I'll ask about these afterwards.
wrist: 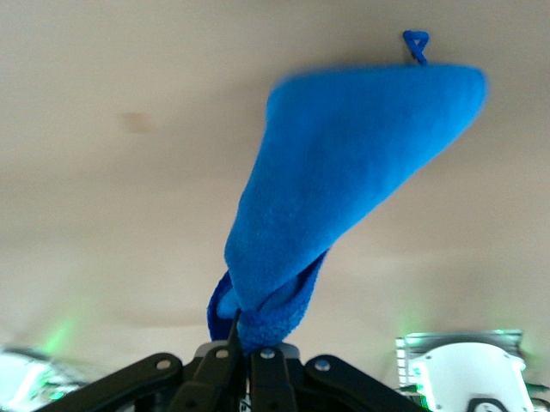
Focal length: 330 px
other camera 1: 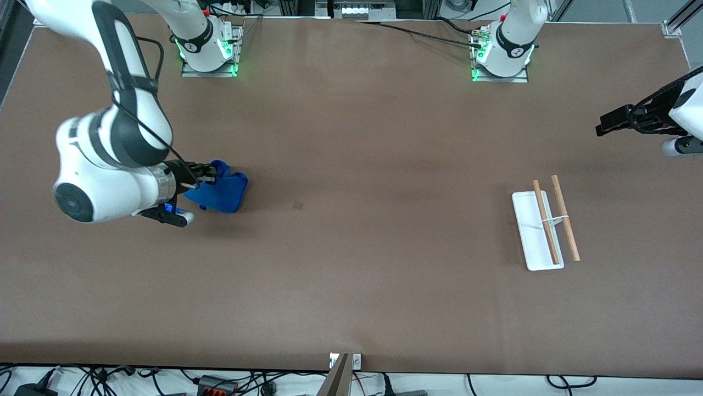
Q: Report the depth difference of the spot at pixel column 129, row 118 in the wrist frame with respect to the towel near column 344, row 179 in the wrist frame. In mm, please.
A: 152
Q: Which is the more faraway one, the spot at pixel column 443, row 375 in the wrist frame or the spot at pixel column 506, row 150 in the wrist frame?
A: spot at pixel column 443, row 375 in the wrist frame
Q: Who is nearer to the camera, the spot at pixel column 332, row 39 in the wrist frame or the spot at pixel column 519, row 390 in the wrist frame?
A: spot at pixel column 332, row 39 in the wrist frame
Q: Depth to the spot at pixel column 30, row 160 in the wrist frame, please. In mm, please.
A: 407
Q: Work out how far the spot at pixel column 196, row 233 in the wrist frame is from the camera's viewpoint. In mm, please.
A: 463
